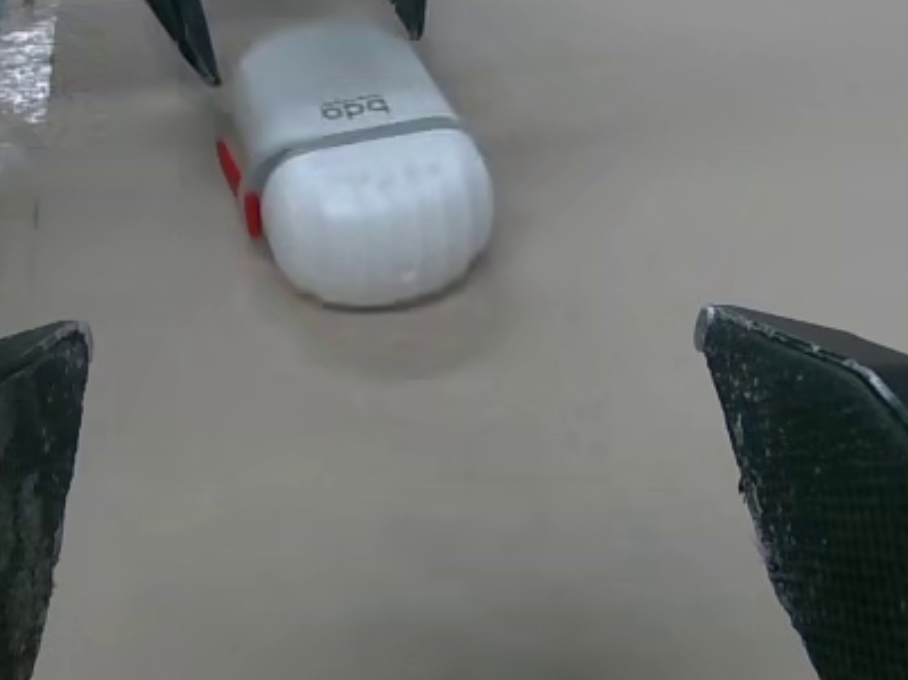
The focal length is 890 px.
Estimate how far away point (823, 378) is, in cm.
7.7
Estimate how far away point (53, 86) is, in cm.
34.2
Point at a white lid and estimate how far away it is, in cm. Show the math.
Position in the image: (380, 222)
Endpoints: (271, 242), (490, 201)
Apparent span = sqrt((490 - 271)**2 + (242 - 201)**2) = 223 px
Physical span ~ 6.2 cm
Distance from the camera = focal length * physical span / apparent span = 890 * 6.2 / 223 = 24.7 cm
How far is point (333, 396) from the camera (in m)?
0.236
